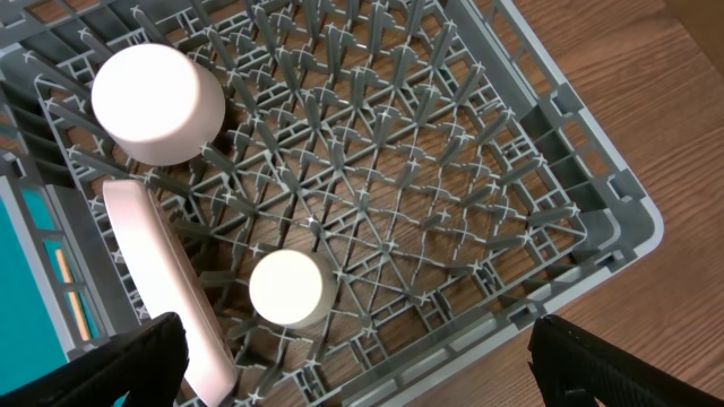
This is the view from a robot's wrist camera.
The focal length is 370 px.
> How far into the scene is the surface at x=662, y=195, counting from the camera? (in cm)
42.3
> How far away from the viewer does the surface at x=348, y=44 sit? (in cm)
43.0
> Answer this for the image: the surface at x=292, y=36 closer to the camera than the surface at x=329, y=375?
Nope
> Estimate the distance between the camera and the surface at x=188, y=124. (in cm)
33.8
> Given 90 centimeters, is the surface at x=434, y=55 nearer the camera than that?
Yep
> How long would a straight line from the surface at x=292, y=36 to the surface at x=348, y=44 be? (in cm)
7.2
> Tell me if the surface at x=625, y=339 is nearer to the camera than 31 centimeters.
Nope
